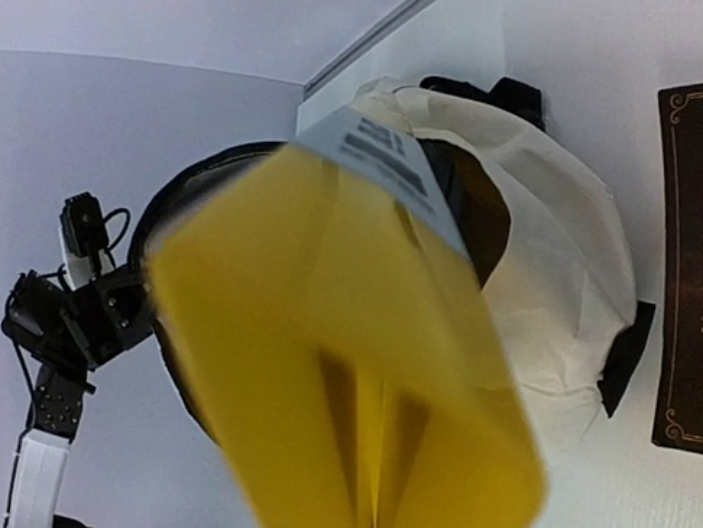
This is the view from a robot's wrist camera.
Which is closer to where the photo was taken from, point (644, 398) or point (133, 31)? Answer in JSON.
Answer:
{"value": "point (644, 398)"}
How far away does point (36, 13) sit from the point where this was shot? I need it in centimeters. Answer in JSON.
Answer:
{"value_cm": 56.7}
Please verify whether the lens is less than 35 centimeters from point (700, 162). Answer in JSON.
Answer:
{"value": true}
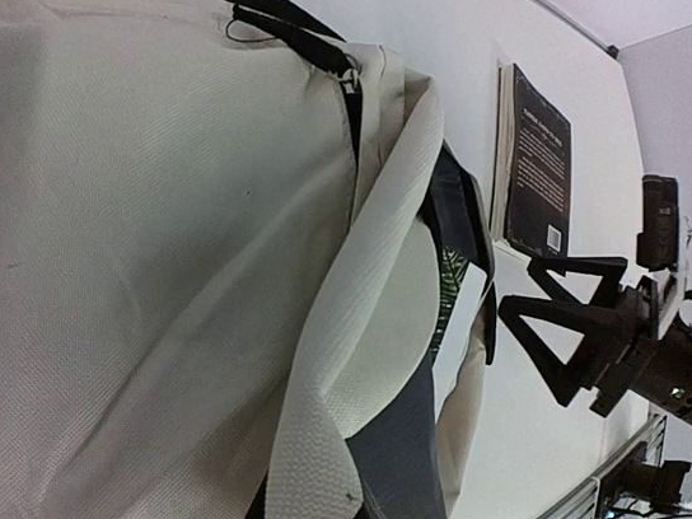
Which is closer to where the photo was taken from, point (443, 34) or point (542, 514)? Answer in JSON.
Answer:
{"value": "point (443, 34)"}
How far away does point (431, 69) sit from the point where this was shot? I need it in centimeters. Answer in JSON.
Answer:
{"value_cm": 38.0}
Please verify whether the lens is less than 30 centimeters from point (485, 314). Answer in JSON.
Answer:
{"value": false}
